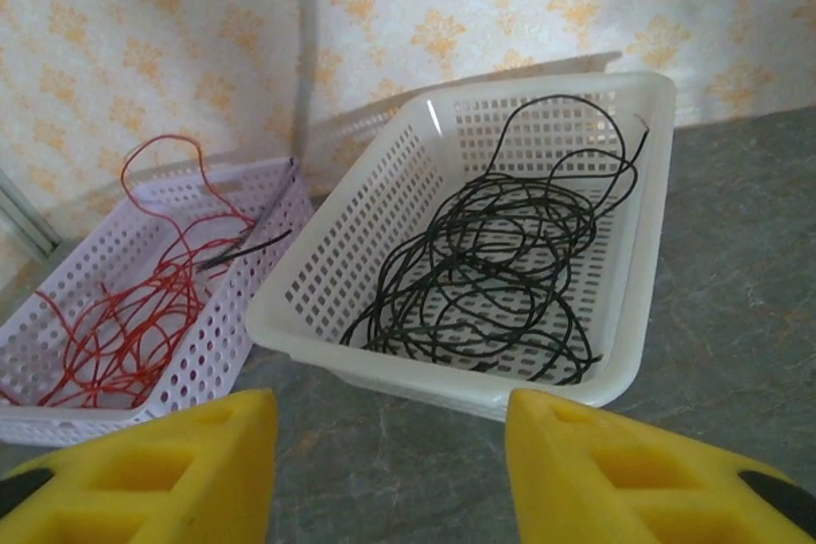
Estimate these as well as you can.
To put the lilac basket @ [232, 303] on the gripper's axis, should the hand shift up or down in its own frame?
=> For pointing at the lilac basket @ [232, 303], the required vertical shift in the gripper frame is down.
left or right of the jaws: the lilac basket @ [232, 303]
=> I'd say left.
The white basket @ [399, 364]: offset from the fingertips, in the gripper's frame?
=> Move the gripper 0.005 m right, 0.136 m down and 0.167 m forward.
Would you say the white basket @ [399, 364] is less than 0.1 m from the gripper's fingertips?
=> no
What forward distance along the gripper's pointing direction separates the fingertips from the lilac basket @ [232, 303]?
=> 0.328 m in the pointing direction.
